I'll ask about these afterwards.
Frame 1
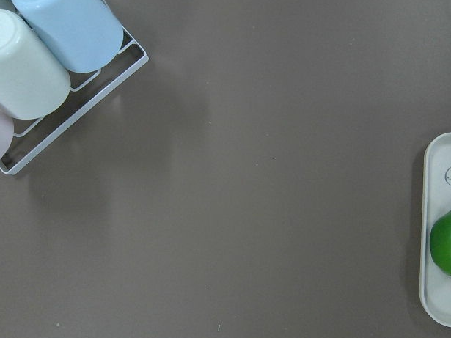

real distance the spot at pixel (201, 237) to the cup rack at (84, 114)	21 cm
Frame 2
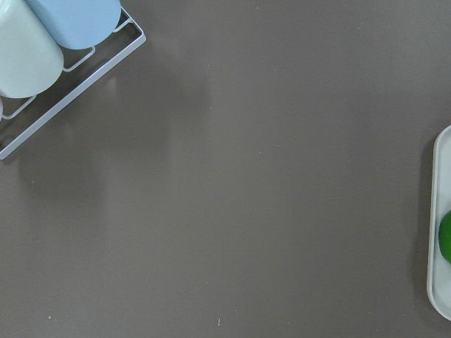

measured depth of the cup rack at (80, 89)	40 cm
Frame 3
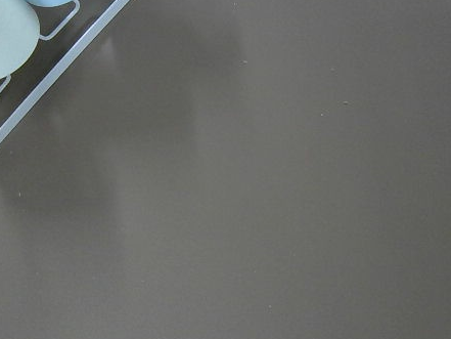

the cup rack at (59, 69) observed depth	41 cm
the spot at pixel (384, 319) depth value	36 cm
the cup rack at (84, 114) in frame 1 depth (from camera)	43 cm
